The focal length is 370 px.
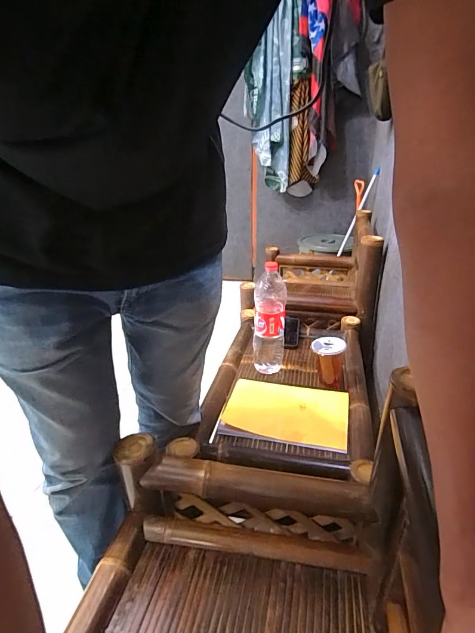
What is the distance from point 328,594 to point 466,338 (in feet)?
1.833

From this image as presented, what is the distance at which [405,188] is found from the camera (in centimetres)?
21.2

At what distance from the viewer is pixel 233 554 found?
0.629 meters

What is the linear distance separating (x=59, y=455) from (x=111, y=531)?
0.773 ft

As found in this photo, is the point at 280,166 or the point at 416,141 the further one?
the point at 280,166

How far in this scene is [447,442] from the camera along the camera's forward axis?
221mm

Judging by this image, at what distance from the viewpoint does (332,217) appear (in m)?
2.221

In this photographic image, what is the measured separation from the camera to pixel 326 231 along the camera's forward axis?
222.7 cm

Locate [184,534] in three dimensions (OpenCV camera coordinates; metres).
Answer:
(-0.090, 0.385, 0.656)

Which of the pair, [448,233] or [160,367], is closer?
[448,233]

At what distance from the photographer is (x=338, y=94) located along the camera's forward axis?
6.091 ft

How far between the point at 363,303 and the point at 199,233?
2.801 ft

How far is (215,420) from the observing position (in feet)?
2.949

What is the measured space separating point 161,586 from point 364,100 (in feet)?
7.354

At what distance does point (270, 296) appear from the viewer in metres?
0.965

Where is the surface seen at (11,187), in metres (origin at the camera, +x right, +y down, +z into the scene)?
(-0.254, -0.146, 0.442)

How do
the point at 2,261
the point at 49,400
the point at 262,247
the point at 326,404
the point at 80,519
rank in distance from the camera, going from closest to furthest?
1. the point at 2,261
2. the point at 49,400
3. the point at 80,519
4. the point at 326,404
5. the point at 262,247

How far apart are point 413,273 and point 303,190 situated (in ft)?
7.267

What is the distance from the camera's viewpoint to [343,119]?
77.78 inches

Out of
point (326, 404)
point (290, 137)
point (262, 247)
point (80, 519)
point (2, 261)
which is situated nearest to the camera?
point (2, 261)

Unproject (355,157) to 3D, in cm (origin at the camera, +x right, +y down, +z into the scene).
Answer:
(71.1, -94.8, 213.2)

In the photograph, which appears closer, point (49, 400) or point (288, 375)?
point (49, 400)

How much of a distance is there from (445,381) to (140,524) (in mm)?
639
